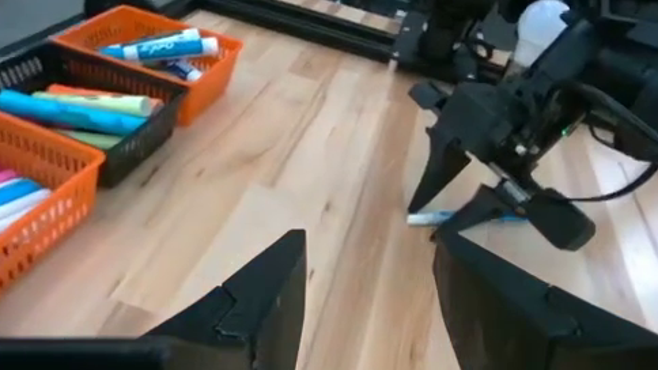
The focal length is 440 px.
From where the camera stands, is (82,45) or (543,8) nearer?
(82,45)

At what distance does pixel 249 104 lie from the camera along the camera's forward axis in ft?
1.627

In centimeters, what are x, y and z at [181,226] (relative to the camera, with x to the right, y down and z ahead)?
(-11.6, 3.2, 34.8)

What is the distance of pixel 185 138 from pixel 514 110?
298 millimetres

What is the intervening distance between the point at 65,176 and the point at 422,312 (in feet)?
0.927

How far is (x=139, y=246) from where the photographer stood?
0.326 m

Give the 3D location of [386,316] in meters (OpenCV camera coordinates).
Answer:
(0.042, 0.095, 0.320)

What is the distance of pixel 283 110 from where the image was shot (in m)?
0.497

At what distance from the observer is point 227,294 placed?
72 mm

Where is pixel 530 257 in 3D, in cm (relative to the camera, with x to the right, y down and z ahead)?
(18.1, 6.5, 39.2)

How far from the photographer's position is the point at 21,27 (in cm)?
220.0

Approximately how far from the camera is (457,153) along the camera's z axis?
382 mm

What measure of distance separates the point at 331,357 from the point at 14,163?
27.7cm

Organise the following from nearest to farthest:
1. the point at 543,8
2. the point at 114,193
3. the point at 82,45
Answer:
the point at 114,193 → the point at 82,45 → the point at 543,8

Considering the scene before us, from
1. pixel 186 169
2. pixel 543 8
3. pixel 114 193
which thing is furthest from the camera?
pixel 543 8

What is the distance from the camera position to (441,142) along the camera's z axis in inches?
14.63

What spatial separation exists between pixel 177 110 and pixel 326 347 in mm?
252

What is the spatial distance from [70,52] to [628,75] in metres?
0.455

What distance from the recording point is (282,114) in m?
0.491

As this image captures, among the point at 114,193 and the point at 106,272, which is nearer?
the point at 106,272

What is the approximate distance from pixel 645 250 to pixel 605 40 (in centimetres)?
25.2

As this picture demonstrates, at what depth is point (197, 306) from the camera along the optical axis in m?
0.067

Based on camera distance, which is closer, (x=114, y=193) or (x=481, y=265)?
(x=481, y=265)
